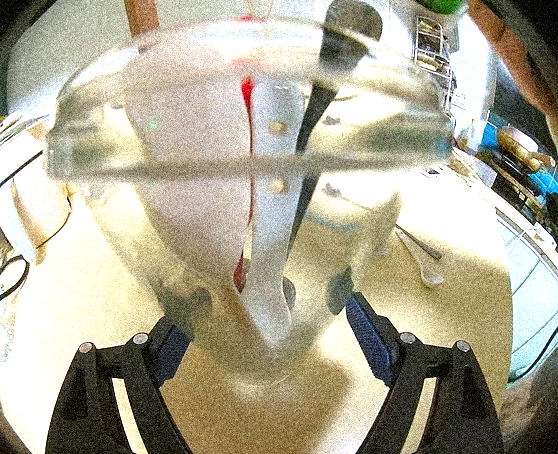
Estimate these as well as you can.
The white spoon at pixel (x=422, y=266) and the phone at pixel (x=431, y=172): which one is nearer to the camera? white spoon
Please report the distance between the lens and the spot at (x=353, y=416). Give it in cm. 10.0
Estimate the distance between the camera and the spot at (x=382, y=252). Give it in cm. 22.1
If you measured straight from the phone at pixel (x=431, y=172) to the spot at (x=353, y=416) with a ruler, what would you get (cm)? 53.7
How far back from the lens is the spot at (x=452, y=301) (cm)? 16.7
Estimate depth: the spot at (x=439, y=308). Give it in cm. 16.2
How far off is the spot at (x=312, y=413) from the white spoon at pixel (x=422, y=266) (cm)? 18.5
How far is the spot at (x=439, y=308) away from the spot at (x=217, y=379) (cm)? 20.9
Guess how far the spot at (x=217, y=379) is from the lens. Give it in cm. 12.0
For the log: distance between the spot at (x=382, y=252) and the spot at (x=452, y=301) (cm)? 10.4
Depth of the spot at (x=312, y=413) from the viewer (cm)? 10.5
